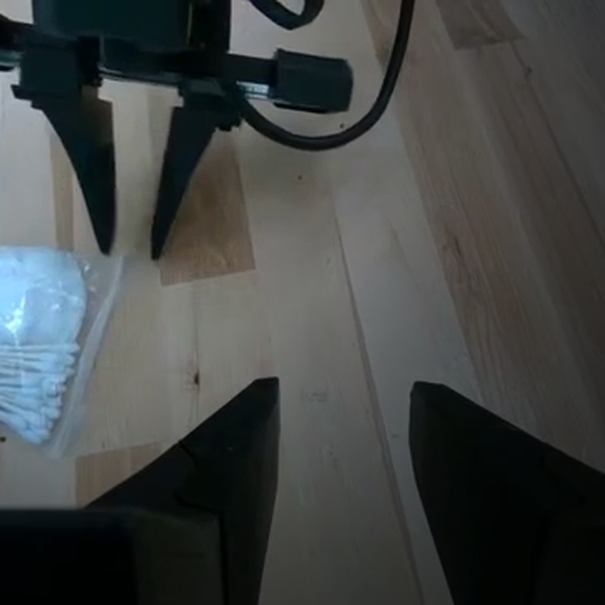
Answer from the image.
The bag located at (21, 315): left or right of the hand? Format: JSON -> {"estimate": "left"}
